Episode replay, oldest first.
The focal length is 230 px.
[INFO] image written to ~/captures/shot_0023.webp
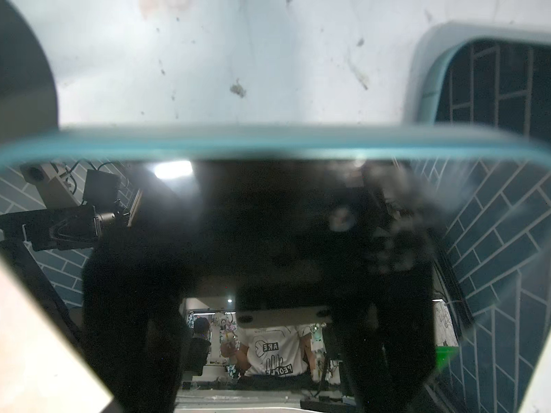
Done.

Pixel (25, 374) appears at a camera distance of 8.7 centimeters.
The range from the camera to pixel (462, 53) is 7.6 centimeters.
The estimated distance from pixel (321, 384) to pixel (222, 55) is 11.3 centimeters.
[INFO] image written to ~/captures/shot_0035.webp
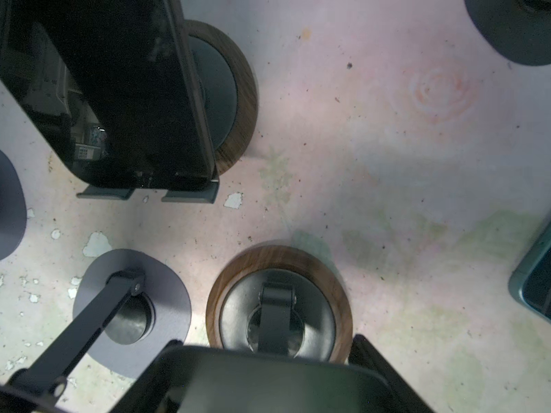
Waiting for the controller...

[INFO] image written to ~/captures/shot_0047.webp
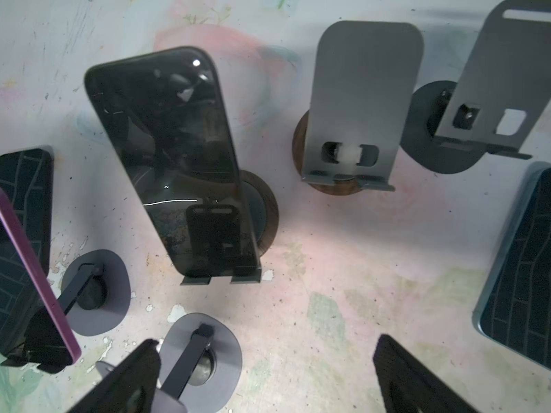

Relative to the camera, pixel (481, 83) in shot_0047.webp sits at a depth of 16.9 centimeters.
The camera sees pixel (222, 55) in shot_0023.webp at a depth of 7.7 centimeters.
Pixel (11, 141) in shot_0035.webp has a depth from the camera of 15.2 centimeters.
